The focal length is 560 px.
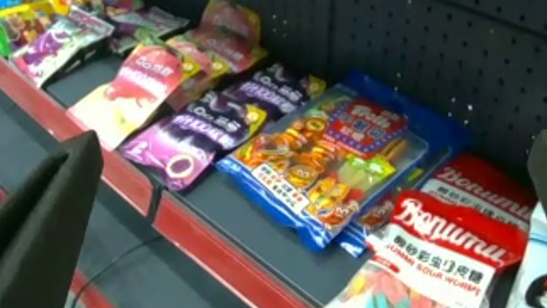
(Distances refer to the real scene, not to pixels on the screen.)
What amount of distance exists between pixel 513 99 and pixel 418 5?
146 millimetres

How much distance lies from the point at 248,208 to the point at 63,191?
0.499m

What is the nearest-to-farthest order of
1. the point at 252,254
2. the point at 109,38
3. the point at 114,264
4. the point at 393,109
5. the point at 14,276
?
the point at 14,276
the point at 252,254
the point at 393,109
the point at 109,38
the point at 114,264

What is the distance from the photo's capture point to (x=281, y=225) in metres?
0.587

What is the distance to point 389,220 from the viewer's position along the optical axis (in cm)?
55.0

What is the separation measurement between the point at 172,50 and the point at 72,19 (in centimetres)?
19.9

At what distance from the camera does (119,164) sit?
26.54 inches

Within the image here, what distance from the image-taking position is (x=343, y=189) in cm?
58.3

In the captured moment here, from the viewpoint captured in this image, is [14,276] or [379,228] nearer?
[14,276]

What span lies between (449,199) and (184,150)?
0.299 meters

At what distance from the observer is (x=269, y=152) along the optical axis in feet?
2.056

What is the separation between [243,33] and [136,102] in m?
0.223

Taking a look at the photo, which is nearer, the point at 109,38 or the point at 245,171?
the point at 245,171

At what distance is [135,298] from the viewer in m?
1.004

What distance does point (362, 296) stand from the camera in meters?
0.513

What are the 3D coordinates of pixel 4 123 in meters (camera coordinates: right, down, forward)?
(-0.662, -0.074, 1.389)

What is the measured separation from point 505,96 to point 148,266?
0.705 metres

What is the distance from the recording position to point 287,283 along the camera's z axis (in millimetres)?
541

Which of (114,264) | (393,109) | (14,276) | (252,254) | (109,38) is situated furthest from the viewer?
(114,264)

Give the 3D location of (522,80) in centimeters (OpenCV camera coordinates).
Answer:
(26.0, -7.6, 59.1)

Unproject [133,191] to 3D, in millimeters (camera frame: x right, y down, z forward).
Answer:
(-165, 45, 667)

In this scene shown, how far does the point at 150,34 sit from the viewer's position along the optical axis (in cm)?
87.9

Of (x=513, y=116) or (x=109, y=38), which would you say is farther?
(x=109, y=38)
